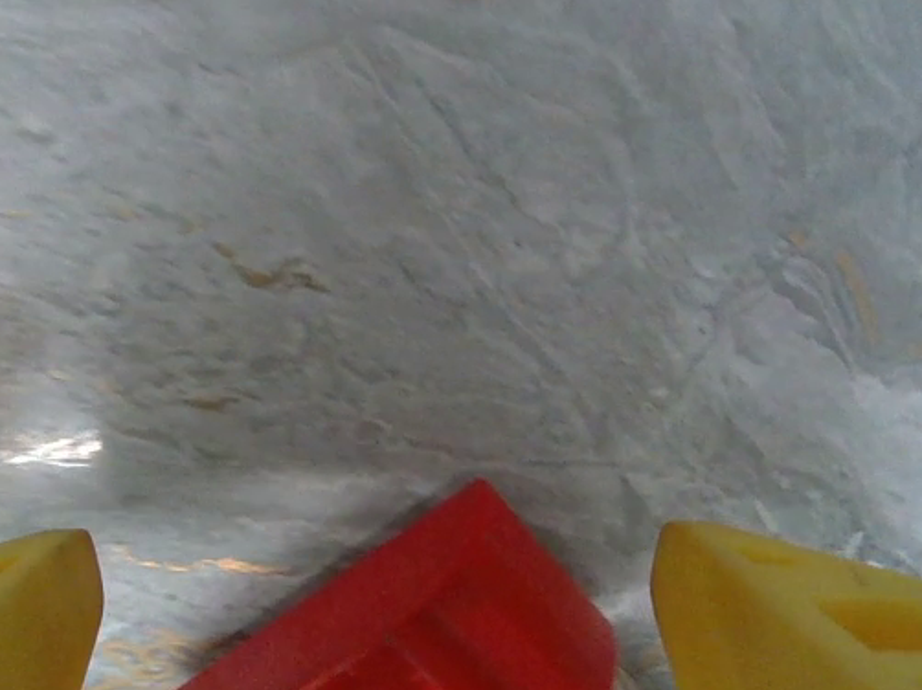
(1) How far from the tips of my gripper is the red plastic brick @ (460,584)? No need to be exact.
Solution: 1 centimetre
